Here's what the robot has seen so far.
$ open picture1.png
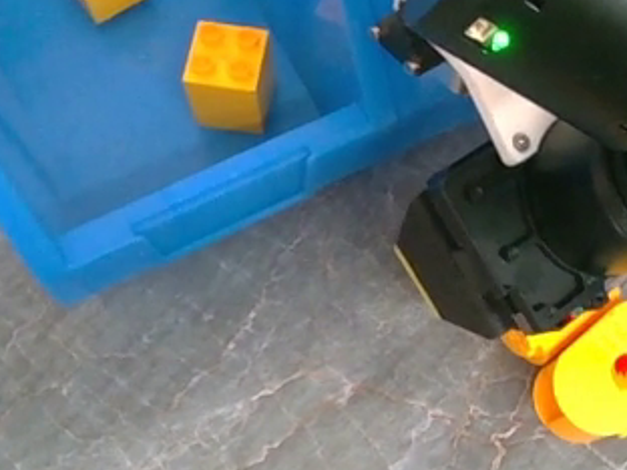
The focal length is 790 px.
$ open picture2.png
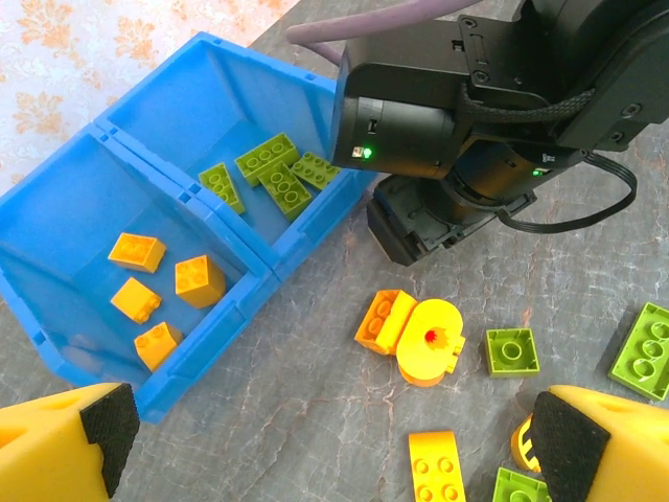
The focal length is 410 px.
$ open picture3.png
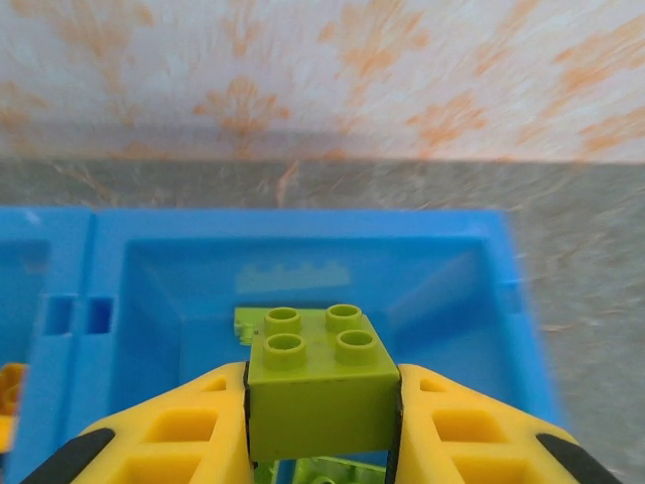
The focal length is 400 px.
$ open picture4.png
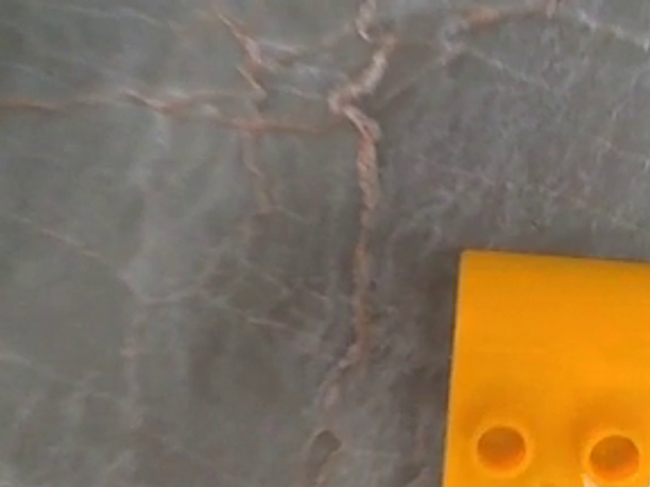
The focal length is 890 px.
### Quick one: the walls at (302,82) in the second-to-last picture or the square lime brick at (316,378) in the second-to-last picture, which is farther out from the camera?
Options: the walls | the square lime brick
the walls

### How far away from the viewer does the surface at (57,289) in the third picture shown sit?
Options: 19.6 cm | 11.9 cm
11.9 cm

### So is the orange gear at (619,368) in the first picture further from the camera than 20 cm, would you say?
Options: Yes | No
Yes

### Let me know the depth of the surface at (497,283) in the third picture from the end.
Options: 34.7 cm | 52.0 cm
34.7 cm

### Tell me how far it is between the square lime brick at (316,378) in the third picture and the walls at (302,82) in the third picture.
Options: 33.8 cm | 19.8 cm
19.8 cm

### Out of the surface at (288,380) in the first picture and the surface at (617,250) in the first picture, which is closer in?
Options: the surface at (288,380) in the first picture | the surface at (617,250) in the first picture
the surface at (617,250) in the first picture

